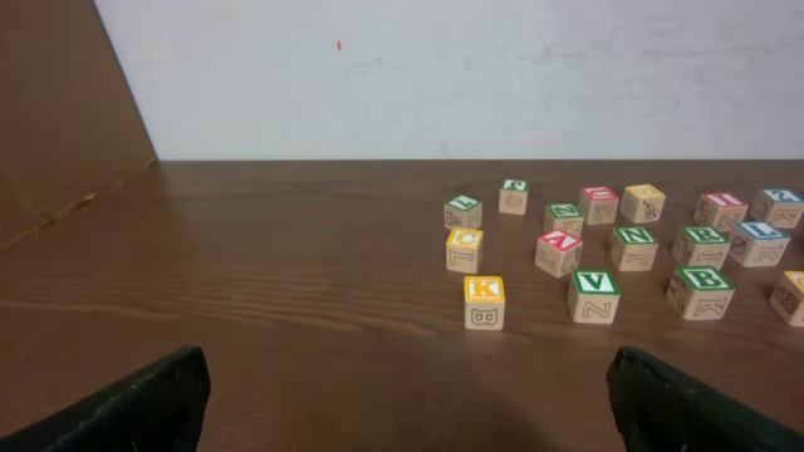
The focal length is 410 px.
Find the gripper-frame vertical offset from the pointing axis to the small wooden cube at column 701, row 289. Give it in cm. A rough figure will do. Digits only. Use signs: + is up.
-10
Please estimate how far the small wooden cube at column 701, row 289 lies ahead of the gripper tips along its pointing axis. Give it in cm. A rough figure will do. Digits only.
18
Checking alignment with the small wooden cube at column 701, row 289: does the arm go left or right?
right
